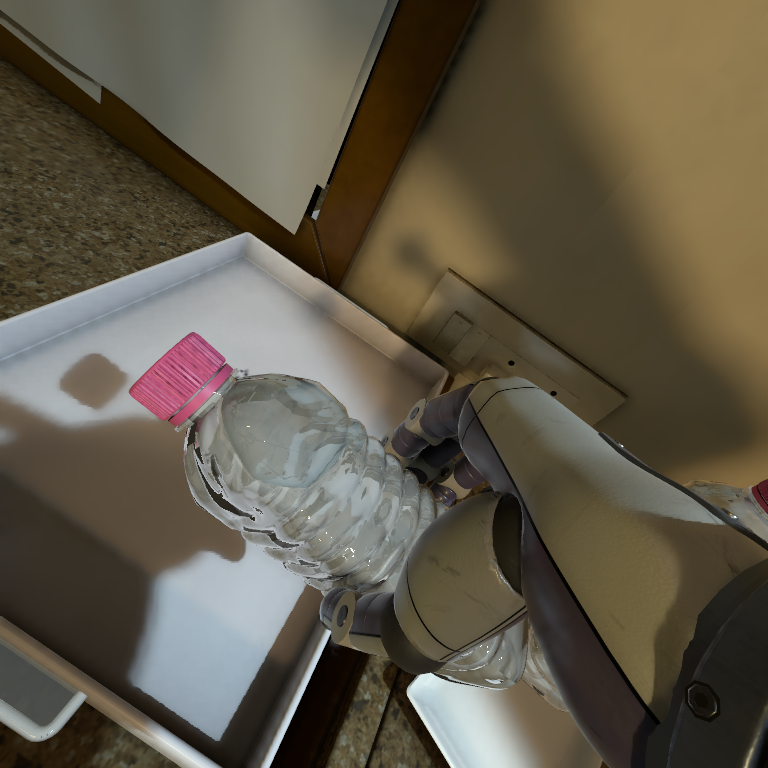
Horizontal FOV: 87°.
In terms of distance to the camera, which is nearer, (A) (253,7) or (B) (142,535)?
(B) (142,535)

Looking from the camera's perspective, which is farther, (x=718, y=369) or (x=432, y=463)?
(x=718, y=369)

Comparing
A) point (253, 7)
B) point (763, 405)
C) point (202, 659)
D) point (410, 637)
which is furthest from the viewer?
point (763, 405)

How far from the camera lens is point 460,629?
0.315 feet

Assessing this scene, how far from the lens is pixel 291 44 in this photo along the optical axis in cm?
34.7

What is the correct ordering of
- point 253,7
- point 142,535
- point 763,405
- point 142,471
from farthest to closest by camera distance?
point 763,405
point 253,7
point 142,471
point 142,535

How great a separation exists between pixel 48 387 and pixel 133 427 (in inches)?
2.16

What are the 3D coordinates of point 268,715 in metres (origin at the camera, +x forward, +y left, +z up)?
(0.198, 0.056, -0.162)

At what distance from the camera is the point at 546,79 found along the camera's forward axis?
31.3cm

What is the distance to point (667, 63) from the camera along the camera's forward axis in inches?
11.19

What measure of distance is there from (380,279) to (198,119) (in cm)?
24.2

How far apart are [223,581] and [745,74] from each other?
18.22 inches

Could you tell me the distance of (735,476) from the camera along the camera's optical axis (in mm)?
411

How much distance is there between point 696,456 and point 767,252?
0.205 m

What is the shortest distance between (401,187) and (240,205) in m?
0.185

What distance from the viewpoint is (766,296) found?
1.077 feet

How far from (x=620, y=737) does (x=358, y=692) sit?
246mm

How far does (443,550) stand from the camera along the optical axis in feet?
0.318

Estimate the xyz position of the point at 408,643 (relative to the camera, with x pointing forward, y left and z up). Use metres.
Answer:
(0.108, -0.007, -0.069)

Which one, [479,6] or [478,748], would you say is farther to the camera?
[479,6]

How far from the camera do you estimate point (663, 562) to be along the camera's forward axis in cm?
6.4

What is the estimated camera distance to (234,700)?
0.642 feet

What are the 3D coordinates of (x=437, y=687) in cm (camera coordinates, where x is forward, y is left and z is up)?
(27.5, -3.6, -20.5)
